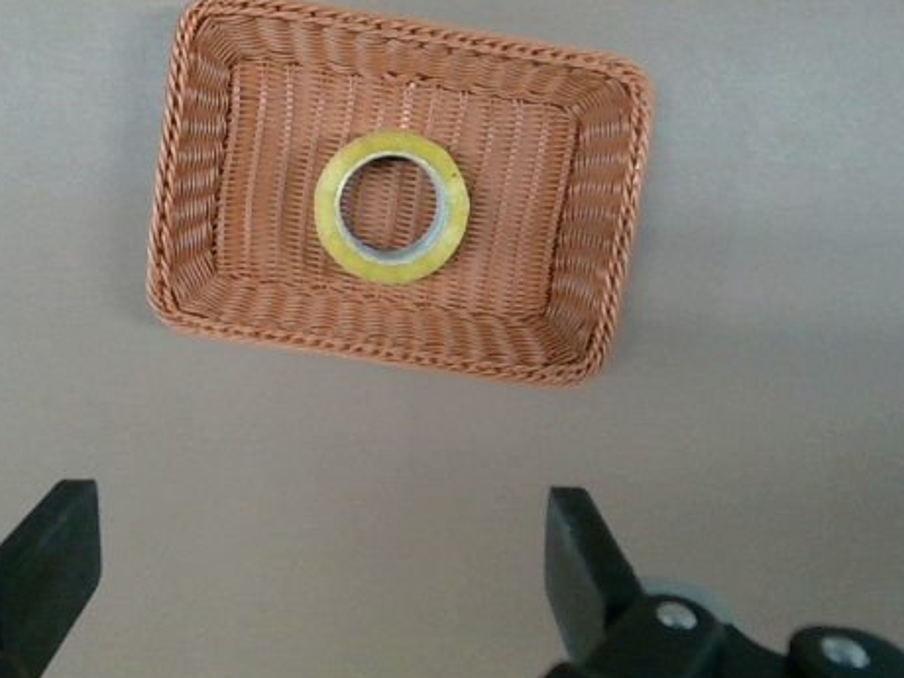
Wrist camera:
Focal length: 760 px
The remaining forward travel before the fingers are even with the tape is 40.2 cm.
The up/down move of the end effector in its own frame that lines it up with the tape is 1.1 cm up.
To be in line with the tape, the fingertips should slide 3.9 cm right.
